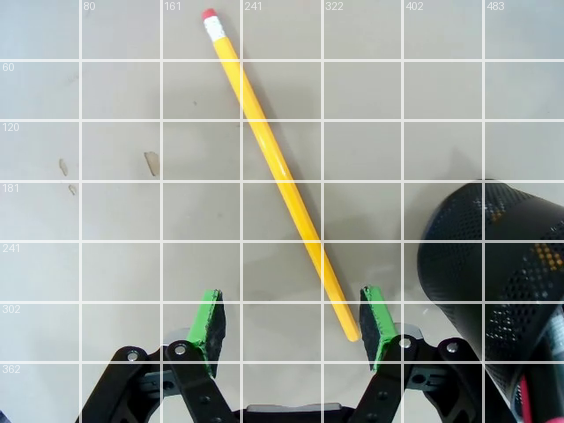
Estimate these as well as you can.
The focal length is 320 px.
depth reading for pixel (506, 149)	145 millimeters.
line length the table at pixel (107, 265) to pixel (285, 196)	111 millimeters.
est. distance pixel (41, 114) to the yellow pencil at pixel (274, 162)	141 millimeters.
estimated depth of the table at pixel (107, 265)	165 millimeters.
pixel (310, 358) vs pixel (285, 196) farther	Pixel (310, 358).
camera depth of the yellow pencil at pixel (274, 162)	144 millimeters.
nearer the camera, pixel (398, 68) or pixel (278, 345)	Pixel (398, 68).
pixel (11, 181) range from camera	153 millimeters.
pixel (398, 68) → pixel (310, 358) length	167 millimeters.
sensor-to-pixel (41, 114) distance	142 millimeters.
